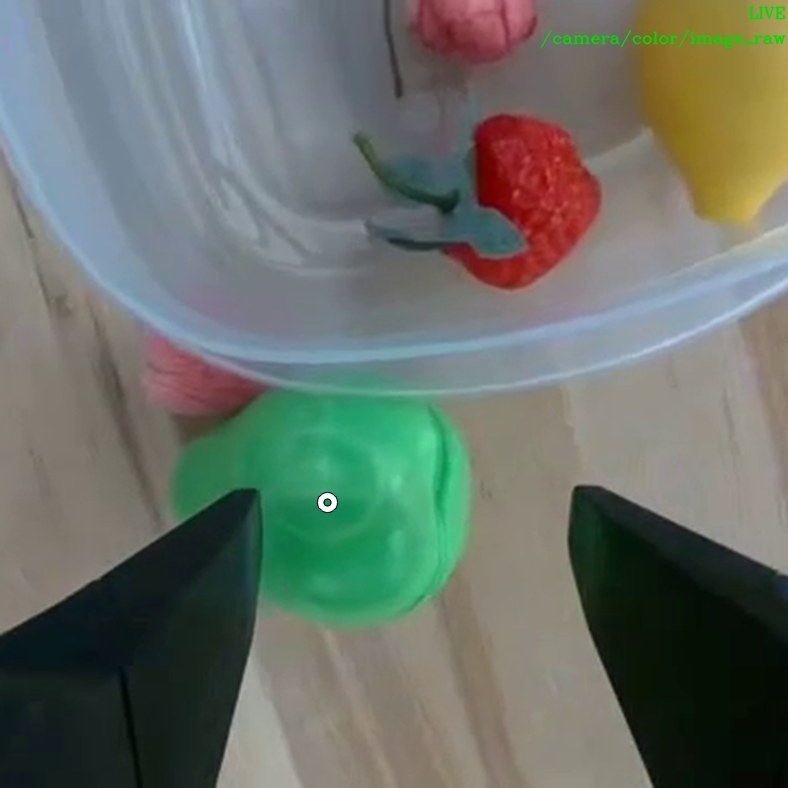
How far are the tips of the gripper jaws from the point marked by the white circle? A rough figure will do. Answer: ~0.02 m
